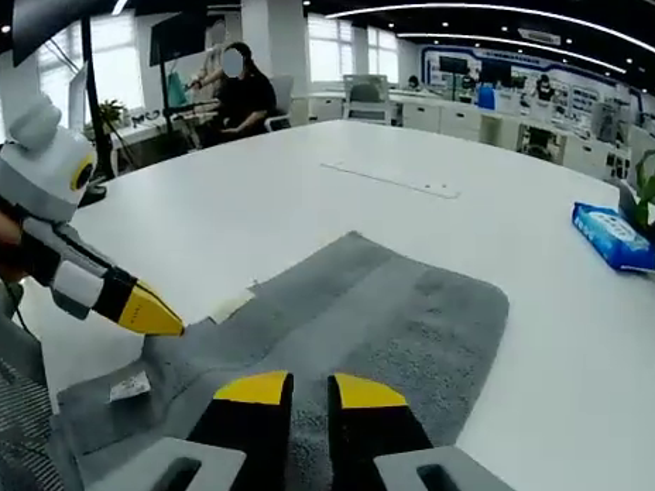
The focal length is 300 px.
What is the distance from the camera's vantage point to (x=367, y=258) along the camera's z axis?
29.5cm

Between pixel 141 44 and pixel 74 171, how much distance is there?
435.7 cm

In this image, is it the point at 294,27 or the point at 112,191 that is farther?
the point at 294,27

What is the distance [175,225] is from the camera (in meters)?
0.392

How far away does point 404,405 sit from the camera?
0.085 meters

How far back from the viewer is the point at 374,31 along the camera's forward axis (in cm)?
497.9

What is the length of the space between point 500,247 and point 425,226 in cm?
10.5

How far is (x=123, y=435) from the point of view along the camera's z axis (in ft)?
0.399

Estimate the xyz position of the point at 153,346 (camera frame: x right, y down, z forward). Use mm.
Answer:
(-127, 77, 184)

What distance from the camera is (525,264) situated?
0.977 ft

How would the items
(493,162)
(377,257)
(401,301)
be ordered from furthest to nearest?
(493,162), (377,257), (401,301)

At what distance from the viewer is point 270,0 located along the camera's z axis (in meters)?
2.986

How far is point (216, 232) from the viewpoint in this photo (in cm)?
37.2

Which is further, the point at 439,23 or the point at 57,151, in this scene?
the point at 439,23

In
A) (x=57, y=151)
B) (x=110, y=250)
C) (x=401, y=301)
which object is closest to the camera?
(x=57, y=151)

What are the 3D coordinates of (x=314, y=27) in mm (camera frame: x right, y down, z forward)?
(-166, -3917, 4318)

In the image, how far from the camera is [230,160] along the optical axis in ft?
2.316

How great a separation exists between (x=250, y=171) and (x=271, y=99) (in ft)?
5.684

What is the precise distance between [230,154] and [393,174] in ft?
1.495

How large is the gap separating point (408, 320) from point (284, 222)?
23.0 cm

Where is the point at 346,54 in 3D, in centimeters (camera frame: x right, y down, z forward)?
(44.0, -372.9, 496.8)

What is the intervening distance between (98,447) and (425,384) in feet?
0.696

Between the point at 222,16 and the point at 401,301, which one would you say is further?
the point at 222,16
